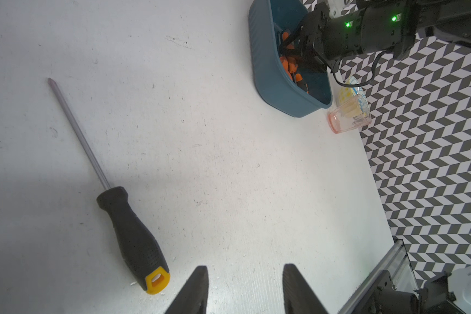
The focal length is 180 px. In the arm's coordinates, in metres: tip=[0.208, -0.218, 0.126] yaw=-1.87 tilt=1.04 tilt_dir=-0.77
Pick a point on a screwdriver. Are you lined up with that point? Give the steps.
Screwdriver: pixel (144, 258)
Spot straight below the gripper: (164, 256)
Gap right in the image ≈ -0.024 m
Gap up in the image ≈ 0.000 m
Image right, in the arm's axes = (cos(yaw), sin(yaw)) = (cos(-1.87), sin(-1.87)) = (-0.295, -0.956)
Image up, in the arm's axes = (-sin(yaw), cos(yaw)) = (0.956, -0.295)
Move = gap right * image right + gap up * image up = -0.024 * (-0.295, -0.956) + 0.000 * (0.956, -0.295) = (0.007, 0.023) m
New position = tip + move = (0.208, -0.218) + (0.007, 0.023) = (0.215, -0.195) m
Length of the move = sqrt(0.007^2 + 0.023^2) = 0.024 m
Lined up (within 0.02 m)? 0.024 >= 0.02, so no
